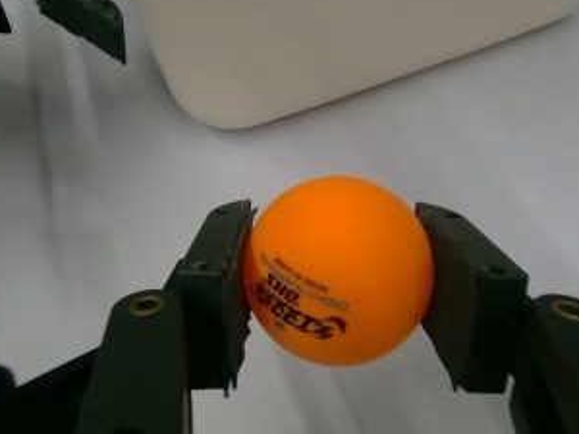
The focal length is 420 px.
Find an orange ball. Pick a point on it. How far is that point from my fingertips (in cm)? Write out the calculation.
Where the fingertips would meet: at (323, 226), depth ≈ 11.2 cm
Orange ball: at (338, 263), depth ≈ 6.2 cm
Forward = object depth - fingertip depth = 6.2 - 11.2 = -5.0 cm
Right of the fingertips ≈ -0.2 cm
Down from the fingertips ≈ 0.3 cm
Distance = √(forward² + right² + down²) = √((-5.0)² + (-0.2)² + 0.3²) = 5.0 cm
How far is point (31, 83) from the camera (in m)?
0.24
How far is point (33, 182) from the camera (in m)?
0.20
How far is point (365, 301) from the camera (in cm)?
6.3
